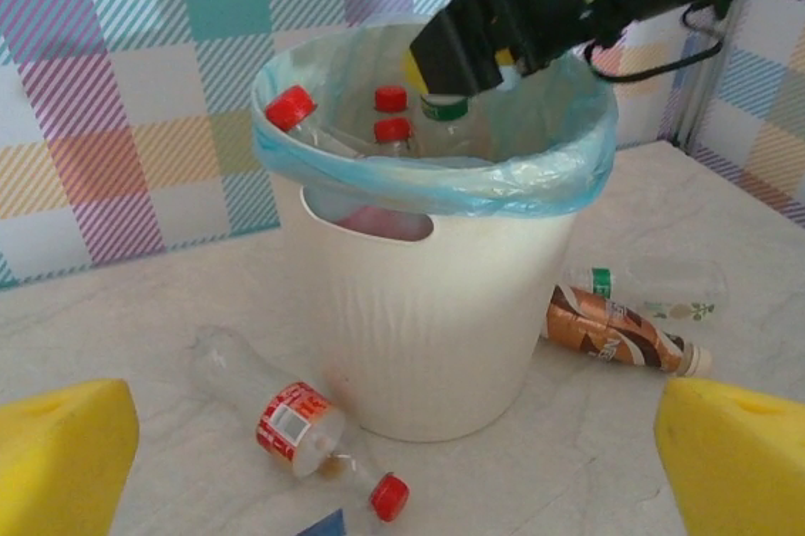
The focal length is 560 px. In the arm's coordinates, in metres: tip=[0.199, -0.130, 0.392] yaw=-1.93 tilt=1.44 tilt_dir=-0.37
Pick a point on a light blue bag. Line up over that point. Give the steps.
Light blue bag: at (552, 121)
Going straight down, the gripper lands: below the picture
Gap right in the picture ≈ 0.138 m
Gap up in the picture ≈ 0.364 m
Picture right, in the arm's axes = (cos(yaw), sin(yaw)) = (cos(-1.93), sin(-1.93)) = (-0.352, -0.936)
Picture up, in the arm's axes = (-sin(yaw), cos(yaw)) = (0.936, -0.352)
Move = gap right × picture right + gap up × picture up = 0.138 × (-0.352, -0.936) + 0.364 × (0.936, -0.352) = (0.292, -0.257) m
New position = tip + move = (0.199, -0.130) + (0.292, -0.257) = (0.491, -0.387) m
Distance to move = √(0.292² + (-0.257)²) = 0.389 m
Lined up already (within 0.02 m)? 0.389 ≥ 0.02, so no
